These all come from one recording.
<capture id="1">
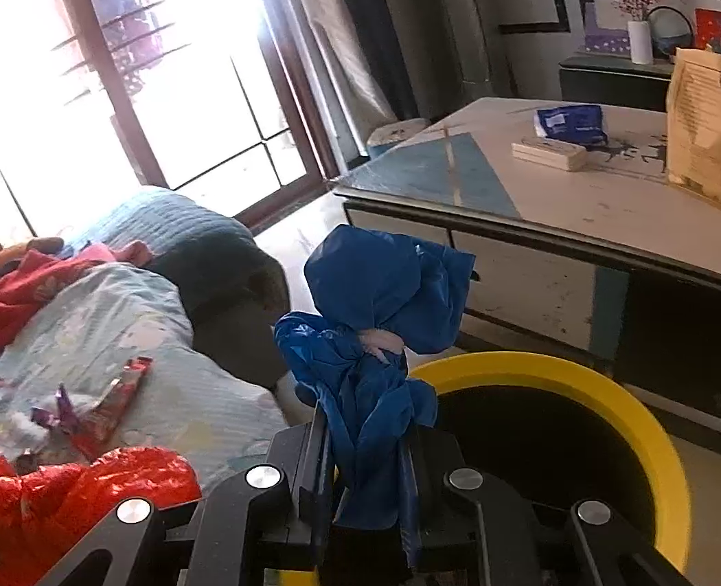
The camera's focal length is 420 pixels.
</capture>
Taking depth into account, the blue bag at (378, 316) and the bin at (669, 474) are 23.6 cm apart.
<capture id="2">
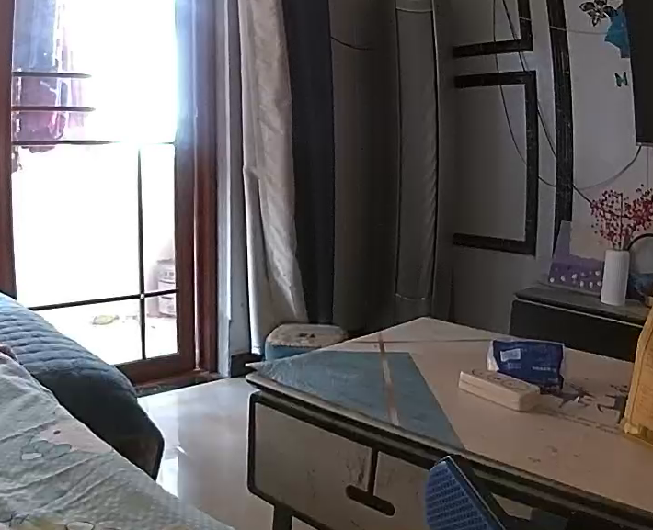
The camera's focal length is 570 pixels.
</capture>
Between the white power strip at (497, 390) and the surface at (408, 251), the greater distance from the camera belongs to the surface at (408, 251).
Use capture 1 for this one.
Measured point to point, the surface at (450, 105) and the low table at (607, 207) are 176.7 cm apart.
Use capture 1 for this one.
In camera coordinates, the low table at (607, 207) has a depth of 58.1 cm.
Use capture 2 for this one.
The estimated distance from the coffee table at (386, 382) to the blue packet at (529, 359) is 29.0 cm.
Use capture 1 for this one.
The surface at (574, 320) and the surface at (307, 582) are 62.3 cm apart.
